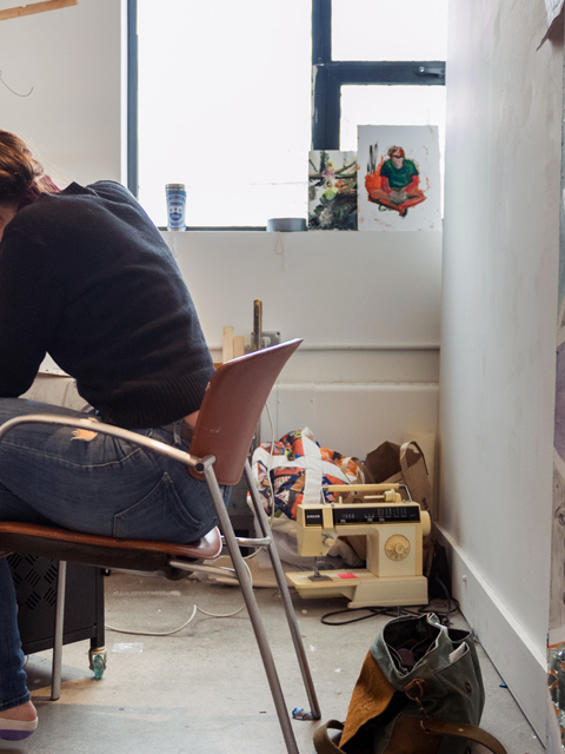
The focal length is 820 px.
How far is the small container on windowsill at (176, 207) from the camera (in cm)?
300.0
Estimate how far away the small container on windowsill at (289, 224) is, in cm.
297.5
